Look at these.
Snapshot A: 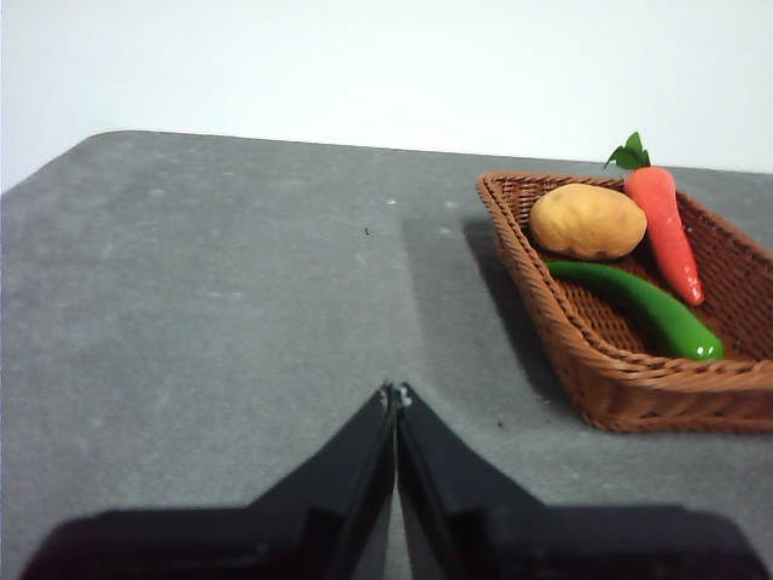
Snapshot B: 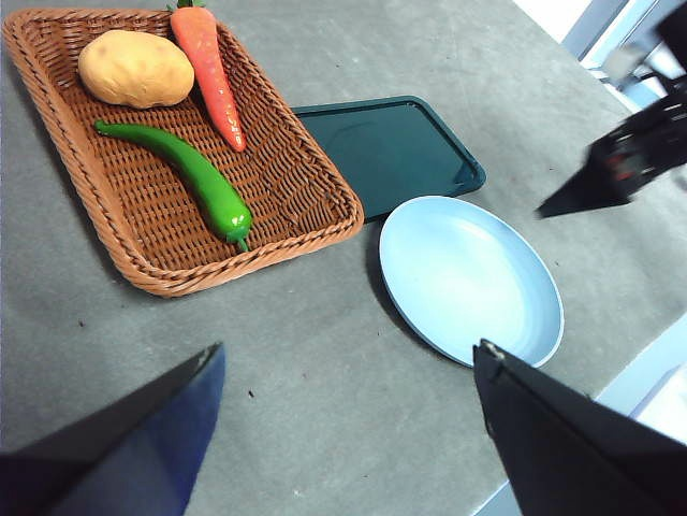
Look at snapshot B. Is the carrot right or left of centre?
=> left
